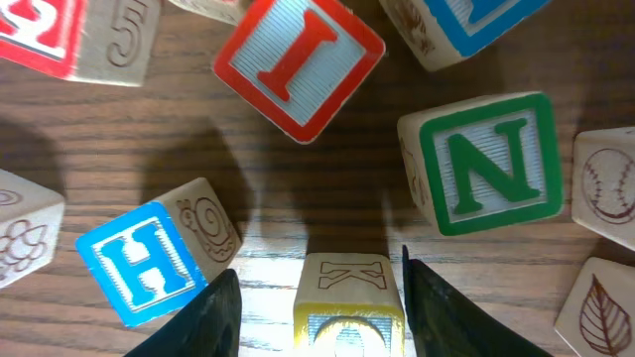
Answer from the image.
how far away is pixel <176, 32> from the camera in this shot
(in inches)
4.1 in from the camera.
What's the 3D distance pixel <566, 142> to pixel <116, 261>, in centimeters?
They're about 13.9 cm apart.
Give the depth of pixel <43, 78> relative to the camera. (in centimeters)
Roughly 11.1 cm from the viewpoint.
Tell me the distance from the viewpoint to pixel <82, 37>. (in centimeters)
Approximately 7.8 cm.
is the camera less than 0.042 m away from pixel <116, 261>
nope
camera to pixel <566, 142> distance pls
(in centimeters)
Maybe 10.1 cm.
